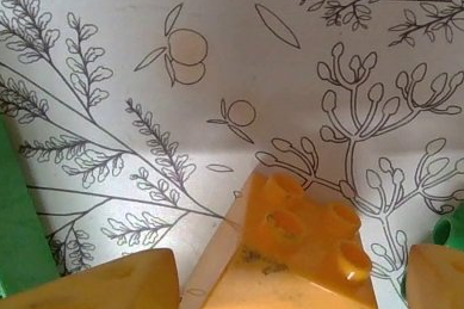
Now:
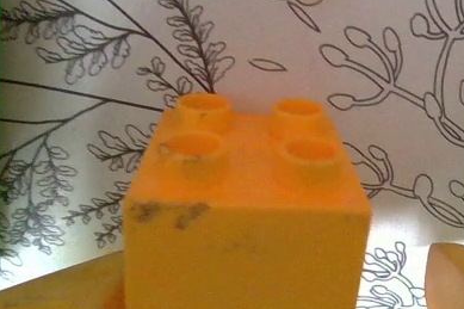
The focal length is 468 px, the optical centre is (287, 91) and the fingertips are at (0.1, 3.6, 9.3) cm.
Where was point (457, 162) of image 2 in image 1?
[374, 230]
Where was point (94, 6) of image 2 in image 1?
[98, 137]
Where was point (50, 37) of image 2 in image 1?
[70, 158]
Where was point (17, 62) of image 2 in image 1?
[50, 176]
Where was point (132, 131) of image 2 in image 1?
[131, 218]
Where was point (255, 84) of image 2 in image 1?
[212, 181]
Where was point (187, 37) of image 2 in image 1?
[161, 153]
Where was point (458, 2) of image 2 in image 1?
[354, 115]
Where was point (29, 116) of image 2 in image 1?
[61, 210]
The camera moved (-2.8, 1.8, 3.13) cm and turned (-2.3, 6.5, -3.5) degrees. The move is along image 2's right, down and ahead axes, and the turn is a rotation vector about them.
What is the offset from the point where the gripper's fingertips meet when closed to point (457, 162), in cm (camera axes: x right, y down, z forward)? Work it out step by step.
Match in image 1: (374, 230)
Lens distortion: small
Corrected for the turn = (374, 230) rotated by (2.3, -6.5, 3.5) degrees = (312, 211)
Parallax in x = 312 − 457 = -145 px
Pixels from centre = 312 − 287 = 25 px
Depth = (focal length × move right − pixels from centre × move ahead) ÷ parallax = (468 × (-2.8) − 25 × 3.13) ÷ (-145) = (-1310.4 − 78.25) ÷ (-145) = -1388.65 ÷ (-145) = 9.6 cm
Right of the camera = (x − centre x) × depth ÷ focal length = (457 − 287) × 9.6 ÷ 468 = 3.5 cm
Down from the camera = (y − centre y) × depth ÷ focal length = (162 − 91) × 9.6 ÷ 468 = 1.5 cm
From the fingertips = (right, down, depth) − fingertips = (3.5, 1.5, 9.6) − (0.1, 3.6, 9.3) = (3.4, -2.1, 0.3) cm
Between the fingers? maybe
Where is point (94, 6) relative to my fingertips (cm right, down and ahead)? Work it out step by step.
Match in image 1: (98, 137)
Lens distortion: small
Corrected for the turn = (98, 137) rotated by (2.3, -6.5, 3.5) degrees = (32, 106)
Parallax in y = 106 − 6 = 100 px
Pixels from centre = 106 − 91 = 15 px
Depth = (focal length × move down − pixels from centre × move ahead) ÷ parallax = (468 × 1.8 − 15 × 3.13) ÷ 100 = (842.4 − 46.95) ÷ 100 = 795.45 ÷ 100 = 8.0 cm
Right of the camera = (x − centre x) × depth ÷ focal length = (94 − 287) × 8.0 ÷ 468 = -3.3 cm
Down from the camera = (y − centre y) × depth ÷ focal length = (6 − 91) × 8.0 ÷ 468 = -1.5 cm
From the fingertips = (right, down, depth) − fingertips = (-3.3, -1.5, 8.0) − (0.1, 3.6, 9.3) = (-3.4, -5.1, -1.3) cm
Between the fingers? no
